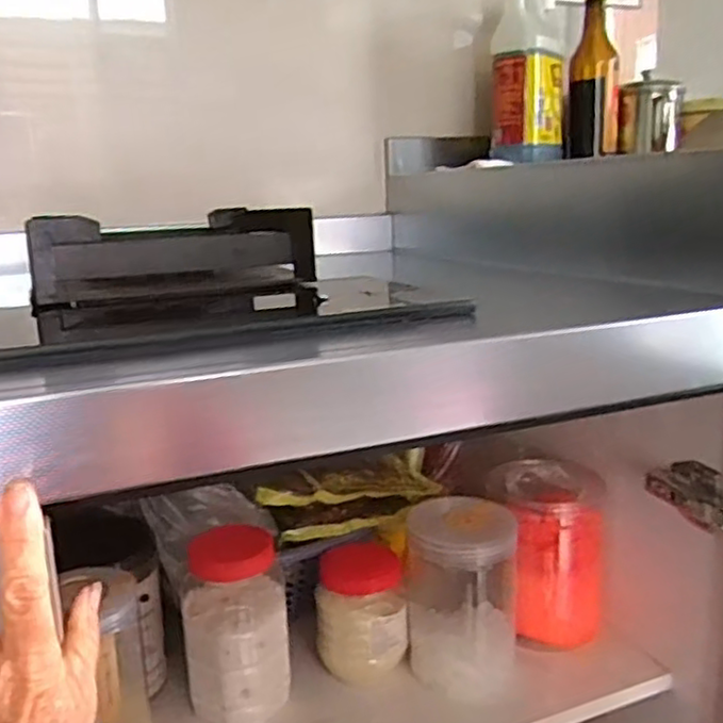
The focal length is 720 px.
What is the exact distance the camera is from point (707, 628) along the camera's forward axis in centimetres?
62.8

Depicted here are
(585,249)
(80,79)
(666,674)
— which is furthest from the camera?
(80,79)

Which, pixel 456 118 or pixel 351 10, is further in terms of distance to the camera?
pixel 456 118

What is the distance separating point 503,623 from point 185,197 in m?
0.653

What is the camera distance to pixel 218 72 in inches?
35.75

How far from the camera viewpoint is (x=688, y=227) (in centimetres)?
58.2

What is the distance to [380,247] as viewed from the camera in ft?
3.239

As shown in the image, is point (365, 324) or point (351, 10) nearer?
point (365, 324)

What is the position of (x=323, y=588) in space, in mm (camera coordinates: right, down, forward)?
(-34, 203, 646)

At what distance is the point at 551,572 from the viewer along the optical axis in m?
0.683

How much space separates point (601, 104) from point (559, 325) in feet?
1.228

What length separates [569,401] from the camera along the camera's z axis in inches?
46.68

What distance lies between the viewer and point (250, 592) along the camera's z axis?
24.06 inches

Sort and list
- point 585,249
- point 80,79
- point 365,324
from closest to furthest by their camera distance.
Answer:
1. point 365,324
2. point 585,249
3. point 80,79

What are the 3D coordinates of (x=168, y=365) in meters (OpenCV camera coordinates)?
(-0.156, 0.003, 0.581)

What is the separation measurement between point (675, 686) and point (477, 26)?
32.46 inches

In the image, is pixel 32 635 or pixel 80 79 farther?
pixel 80 79

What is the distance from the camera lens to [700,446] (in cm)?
60.5

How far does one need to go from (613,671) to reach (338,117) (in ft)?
2.334

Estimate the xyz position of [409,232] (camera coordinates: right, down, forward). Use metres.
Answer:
(0.063, -0.171, 0.959)

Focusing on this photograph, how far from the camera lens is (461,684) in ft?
2.078

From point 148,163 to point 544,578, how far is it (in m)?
0.685

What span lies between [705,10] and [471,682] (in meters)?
1.121
